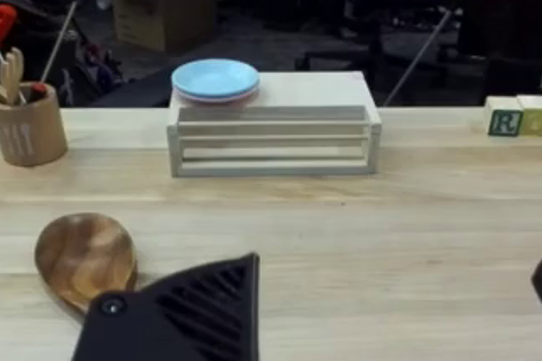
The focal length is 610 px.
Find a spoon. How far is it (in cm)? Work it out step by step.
Location: (85, 248)
Edge pixels: (42, 279), (128, 236)
Apparent size = sqrt((128 - 42)**2 + (279 - 236)**2) = 96 px
Actual size ~ 6.6 cm
Distance from the camera = focal length * actual size / apparent size = 610 * 6.6 / 96 = 41.9 cm
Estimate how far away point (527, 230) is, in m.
0.489
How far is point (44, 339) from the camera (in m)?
0.393
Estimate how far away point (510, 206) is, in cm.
51.5
